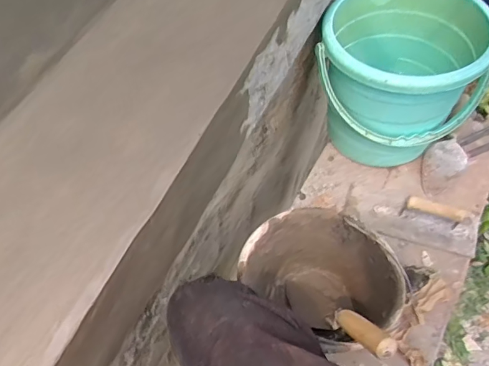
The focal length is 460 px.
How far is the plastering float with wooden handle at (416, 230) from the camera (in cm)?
91.4
